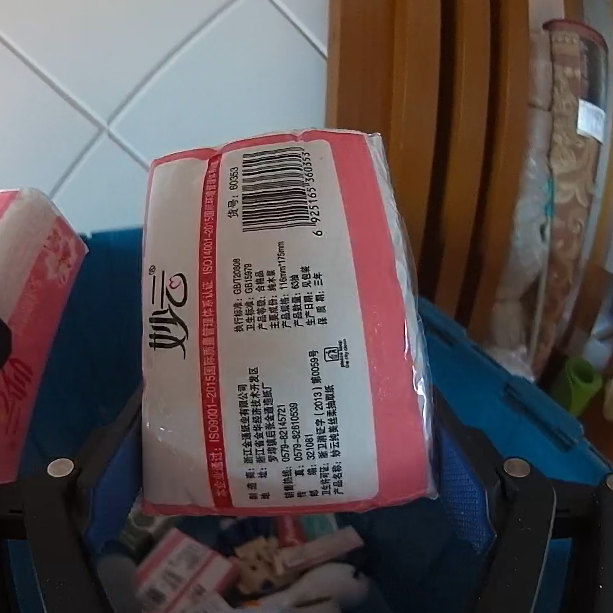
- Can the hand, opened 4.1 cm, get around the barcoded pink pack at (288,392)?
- No.
